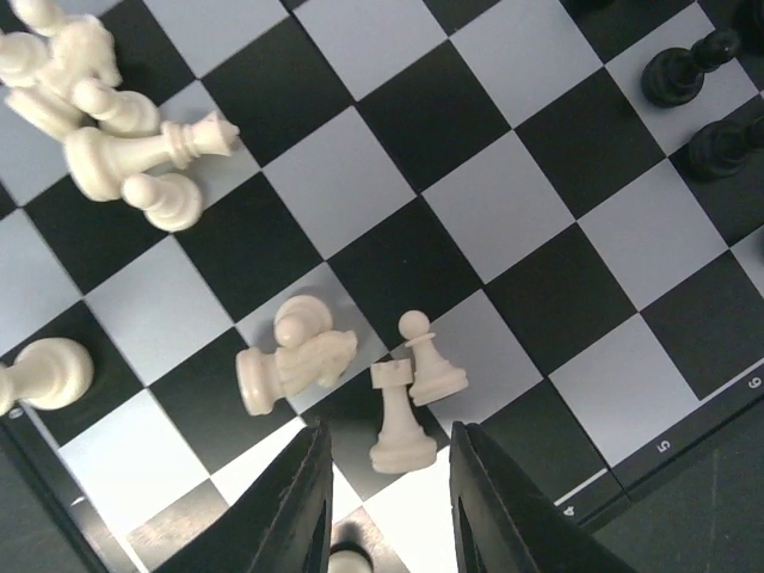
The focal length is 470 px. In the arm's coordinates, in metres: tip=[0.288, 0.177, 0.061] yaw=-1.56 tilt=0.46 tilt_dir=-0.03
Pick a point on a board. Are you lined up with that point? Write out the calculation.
Board: pixel (462, 161)
Where the gripper would land: (387, 412)
Error right in the image ≈ 0.022 m
Error up in the image ≈ 0.069 m
Image right, in the arm's axes = (cos(yaw), sin(yaw)) = (cos(-1.56), sin(-1.56)) = (0.011, -1.000)
Image up, in the arm's axes = (-sin(yaw), cos(yaw)) = (1.000, 0.011)
Move = error right * image right + error up * image up = 0.022 * (0.011, -1.000) + 0.069 * (1.000, 0.011) = (0.069, -0.021) m
New position = tip + move = (0.288, 0.177) + (0.069, -0.021) = (0.357, 0.156) m
Distance to move = sqrt(0.069^2 + (-0.021)^2) = 0.072 m
Lined up (within 0.02 m)? 0.072 >= 0.02, so no
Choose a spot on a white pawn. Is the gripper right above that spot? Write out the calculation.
White pawn: pixel (438, 381)
Where the gripper would land: (387, 412)
Error right in the image ≈ 0.013 m
Error up in the image ≈ 0.009 m
Image right, in the arm's axes = (cos(yaw), sin(yaw)) = (cos(-1.56), sin(-1.56)) = (0.011, -1.000)
Image up, in the arm's axes = (-sin(yaw), cos(yaw)) = (1.000, 0.011)
Move = error right * image right + error up * image up = 0.013 * (0.011, -1.000) + 0.009 * (1.000, 0.011) = (0.009, -0.013) m
New position = tip + move = (0.288, 0.177) + (0.009, -0.013) = (0.297, 0.164) m
Distance to move = sqrt(0.009^2 + (-0.013)^2) = 0.016 m
Lined up (within 0.02 m)? 0.016 < 0.02, so yes
